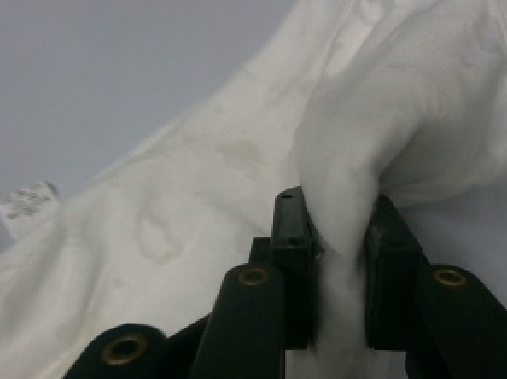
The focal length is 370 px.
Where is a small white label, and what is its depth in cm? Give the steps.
Pixel: (31, 204)
Endpoints: (2, 221), (54, 195)
Size in pixels = √((54 - 2)² + (221 - 195)²) = 58 px
Real size ≈ 2.4 cm
Depth = focal length · real size / size in pixels = 370 · 2.4 / 58 = 15.3 cm
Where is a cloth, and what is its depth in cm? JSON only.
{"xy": [390, 99], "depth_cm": 9.3}
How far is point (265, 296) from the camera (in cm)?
6.7
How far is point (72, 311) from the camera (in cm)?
11.2
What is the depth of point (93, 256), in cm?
13.5
